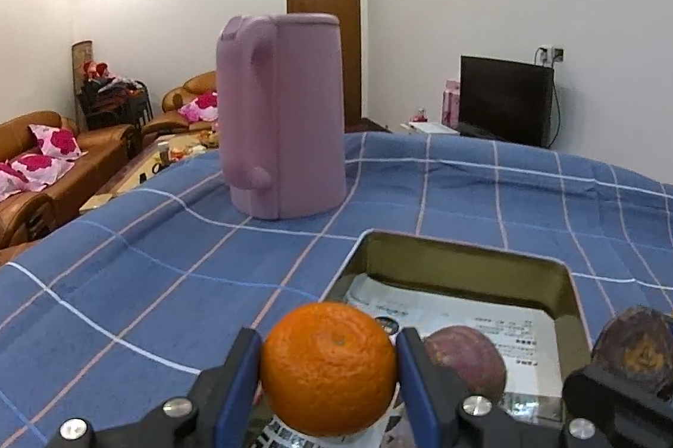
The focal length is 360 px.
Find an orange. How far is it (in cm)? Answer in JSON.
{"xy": [329, 363], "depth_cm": 10.1}
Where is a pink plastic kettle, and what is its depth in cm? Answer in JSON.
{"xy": [276, 66], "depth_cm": 30.8}
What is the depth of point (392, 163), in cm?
46.0
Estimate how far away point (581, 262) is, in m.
0.294
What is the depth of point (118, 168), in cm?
261.1
